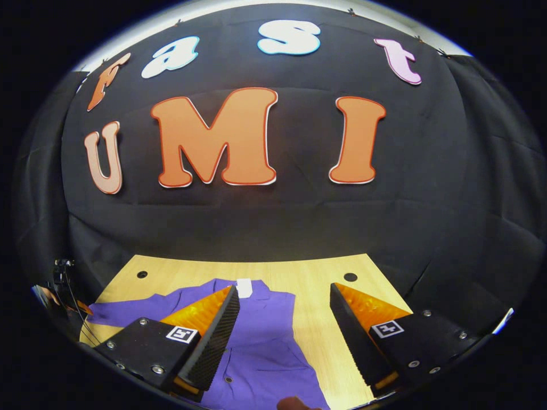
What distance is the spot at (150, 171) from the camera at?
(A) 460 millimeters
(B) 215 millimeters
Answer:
A
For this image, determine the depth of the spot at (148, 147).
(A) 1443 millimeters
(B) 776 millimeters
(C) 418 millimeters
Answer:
C
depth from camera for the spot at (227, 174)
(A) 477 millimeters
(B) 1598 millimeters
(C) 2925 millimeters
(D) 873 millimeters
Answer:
A
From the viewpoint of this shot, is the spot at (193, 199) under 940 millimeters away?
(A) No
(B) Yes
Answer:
B
